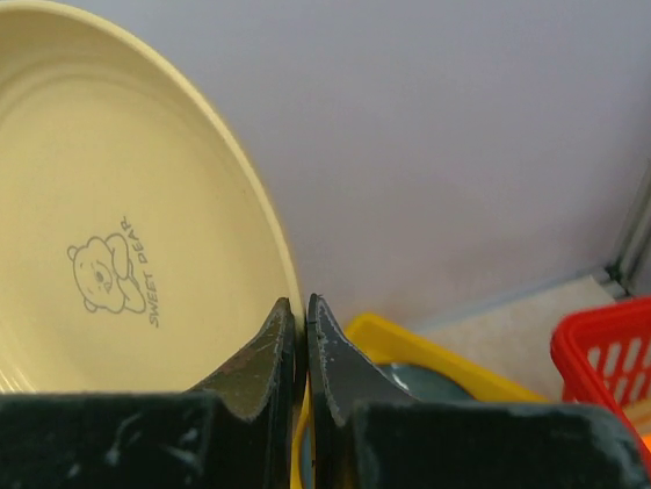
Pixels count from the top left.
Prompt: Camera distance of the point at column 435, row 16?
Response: 36.1 cm.

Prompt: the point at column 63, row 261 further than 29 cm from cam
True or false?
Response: False.

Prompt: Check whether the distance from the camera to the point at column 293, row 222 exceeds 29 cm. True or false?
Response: True.

